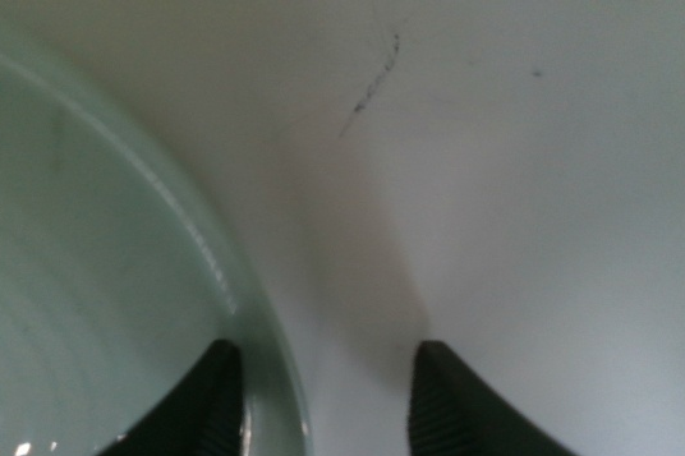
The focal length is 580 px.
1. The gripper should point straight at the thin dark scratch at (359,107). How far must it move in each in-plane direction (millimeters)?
right: 5 mm / up: 56 mm
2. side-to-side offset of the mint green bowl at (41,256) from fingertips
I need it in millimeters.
left: 56 mm
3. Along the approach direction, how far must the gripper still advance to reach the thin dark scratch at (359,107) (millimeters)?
about 6 mm
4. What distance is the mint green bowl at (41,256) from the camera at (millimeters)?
about 115 mm
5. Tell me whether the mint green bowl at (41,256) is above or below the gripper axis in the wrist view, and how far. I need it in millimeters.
up: 27 mm
